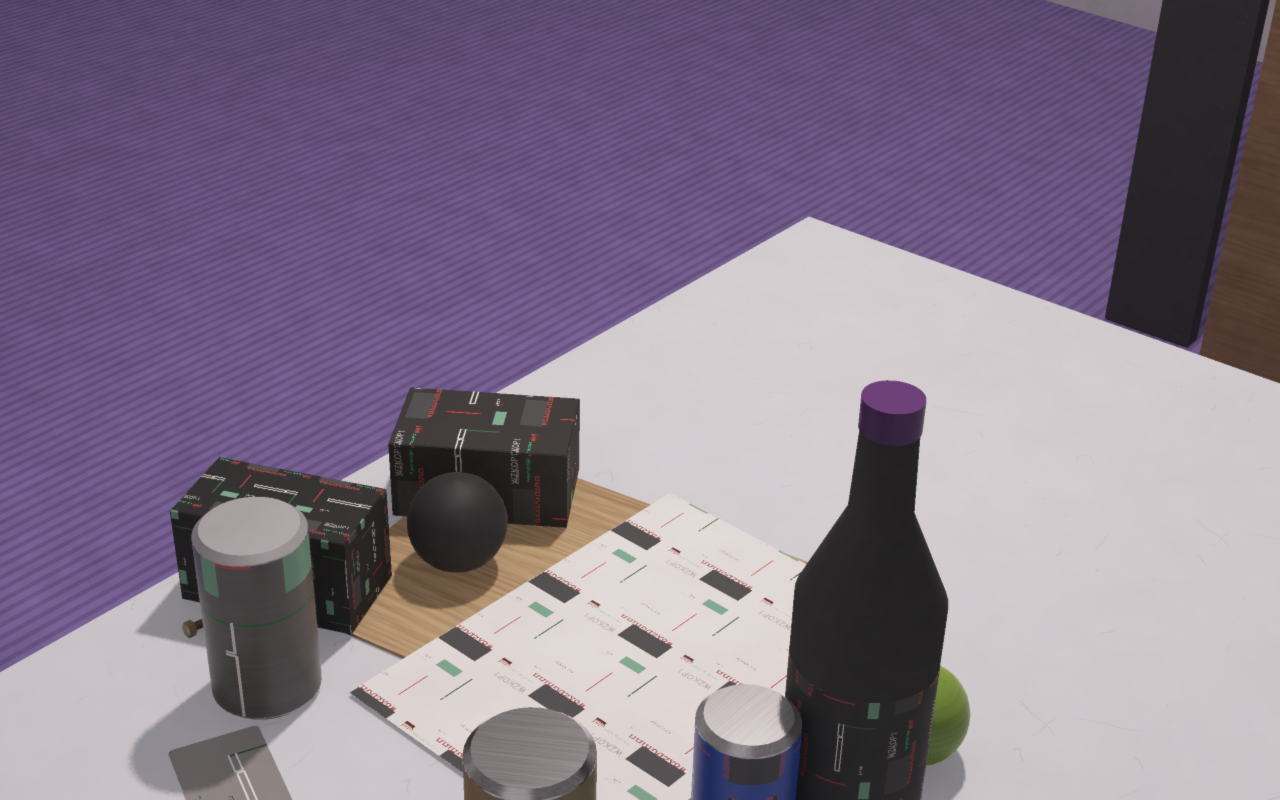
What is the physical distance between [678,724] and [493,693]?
115 mm

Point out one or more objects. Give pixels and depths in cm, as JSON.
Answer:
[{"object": "bottle", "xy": [870, 621], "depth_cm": 83.8}]

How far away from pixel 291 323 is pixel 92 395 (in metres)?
0.358

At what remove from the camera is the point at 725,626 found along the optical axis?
1.139m

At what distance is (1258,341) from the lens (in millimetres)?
2155

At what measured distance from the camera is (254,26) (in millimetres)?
4135

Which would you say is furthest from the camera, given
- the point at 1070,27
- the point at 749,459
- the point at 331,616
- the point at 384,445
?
the point at 1070,27

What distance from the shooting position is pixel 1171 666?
3.674 ft

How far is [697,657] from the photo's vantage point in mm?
1112

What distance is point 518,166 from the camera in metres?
3.491

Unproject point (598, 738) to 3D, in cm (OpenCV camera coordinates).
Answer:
(-2.5, 20.1, 104.7)

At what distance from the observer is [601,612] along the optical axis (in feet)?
3.769

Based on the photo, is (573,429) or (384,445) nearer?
(573,429)

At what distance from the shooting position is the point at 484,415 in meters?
1.237

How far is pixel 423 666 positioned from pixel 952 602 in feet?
1.150

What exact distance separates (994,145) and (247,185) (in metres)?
1.506

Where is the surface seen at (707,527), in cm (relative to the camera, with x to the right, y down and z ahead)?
(4.7, 8.9, 123.2)

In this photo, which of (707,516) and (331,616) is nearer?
(331,616)
